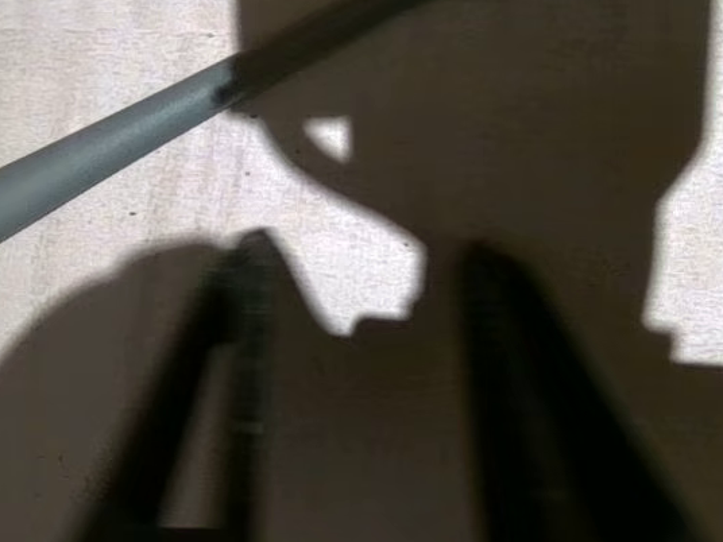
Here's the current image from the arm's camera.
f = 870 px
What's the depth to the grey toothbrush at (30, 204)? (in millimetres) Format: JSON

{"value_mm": 130}

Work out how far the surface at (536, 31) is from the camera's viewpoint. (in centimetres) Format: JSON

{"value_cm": 12.0}

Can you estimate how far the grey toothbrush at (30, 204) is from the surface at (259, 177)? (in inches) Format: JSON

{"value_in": 1.4}

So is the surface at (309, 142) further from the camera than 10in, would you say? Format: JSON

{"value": false}

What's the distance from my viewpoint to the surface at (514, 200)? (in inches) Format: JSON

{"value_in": 4.9}

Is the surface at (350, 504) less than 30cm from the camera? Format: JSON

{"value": true}

